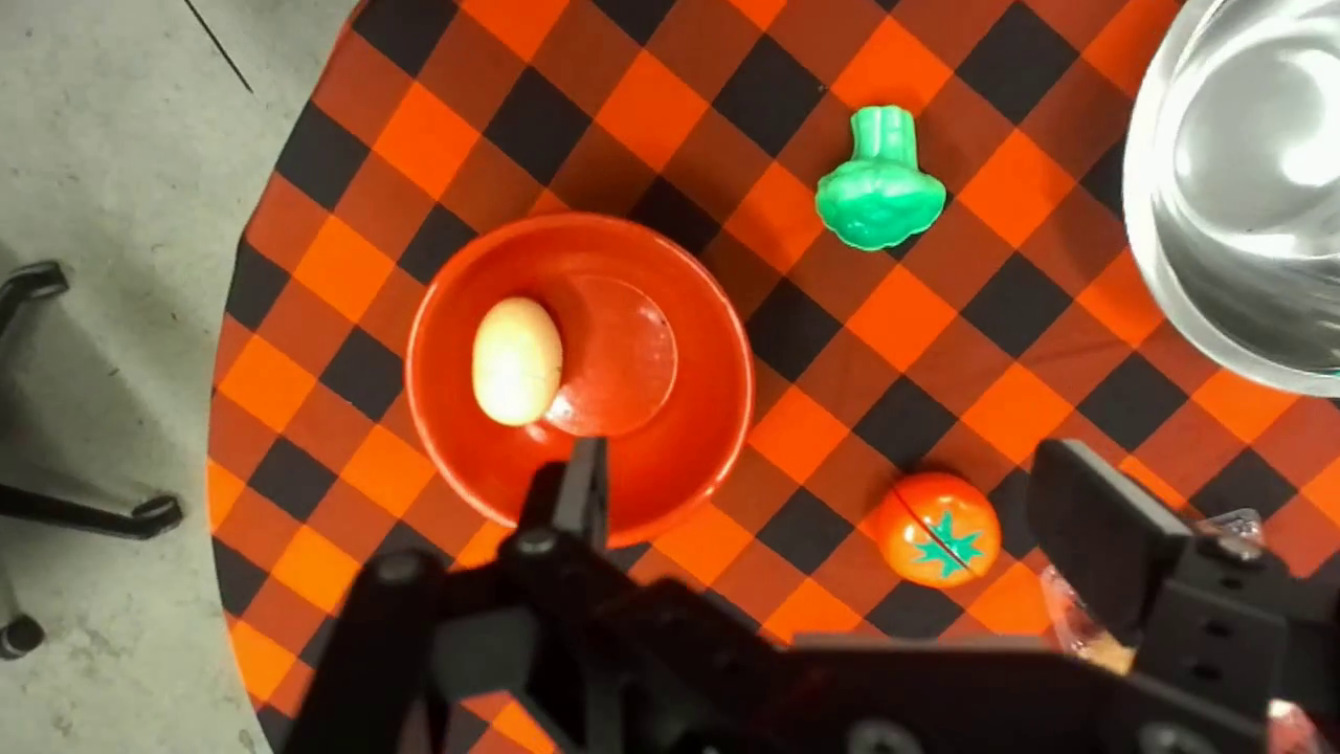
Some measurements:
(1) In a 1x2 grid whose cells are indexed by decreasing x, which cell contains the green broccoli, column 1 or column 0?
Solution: column 0
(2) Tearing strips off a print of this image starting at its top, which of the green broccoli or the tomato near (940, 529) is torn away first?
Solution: the green broccoli
